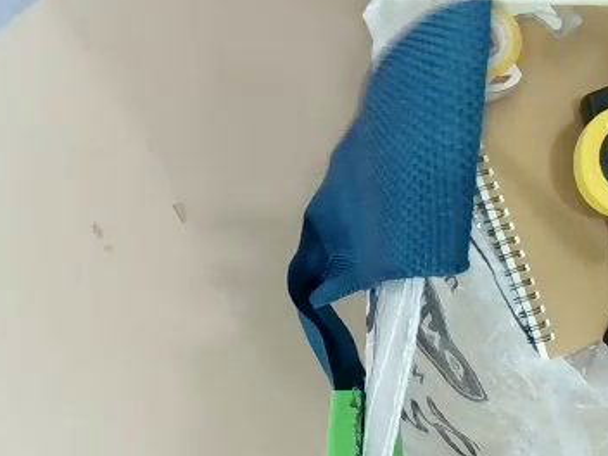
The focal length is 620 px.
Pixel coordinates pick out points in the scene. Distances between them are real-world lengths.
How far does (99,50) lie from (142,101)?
0.165ft

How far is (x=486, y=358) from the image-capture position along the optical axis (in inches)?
13.74

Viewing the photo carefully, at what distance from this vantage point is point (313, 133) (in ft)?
1.227

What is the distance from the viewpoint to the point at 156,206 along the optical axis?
1.279 ft

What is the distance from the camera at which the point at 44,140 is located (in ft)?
1.320

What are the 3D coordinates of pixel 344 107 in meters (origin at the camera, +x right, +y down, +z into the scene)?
(0.024, -0.073, 0.372)

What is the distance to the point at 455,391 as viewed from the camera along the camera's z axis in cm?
35.3

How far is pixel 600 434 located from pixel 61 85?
420 millimetres

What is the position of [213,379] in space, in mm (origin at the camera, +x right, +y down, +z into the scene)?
(-59, 95, 385)

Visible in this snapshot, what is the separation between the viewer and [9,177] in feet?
1.334

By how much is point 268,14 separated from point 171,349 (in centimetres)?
22.0

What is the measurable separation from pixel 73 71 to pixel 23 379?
0.704 ft

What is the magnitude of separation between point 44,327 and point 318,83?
0.245m

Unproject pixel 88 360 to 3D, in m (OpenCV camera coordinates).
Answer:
(-0.146, 0.086, 0.398)

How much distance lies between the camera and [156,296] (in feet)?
1.280

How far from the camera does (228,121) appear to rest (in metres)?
0.383

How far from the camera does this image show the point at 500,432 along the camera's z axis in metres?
0.349

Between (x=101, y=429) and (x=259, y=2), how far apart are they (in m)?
0.299
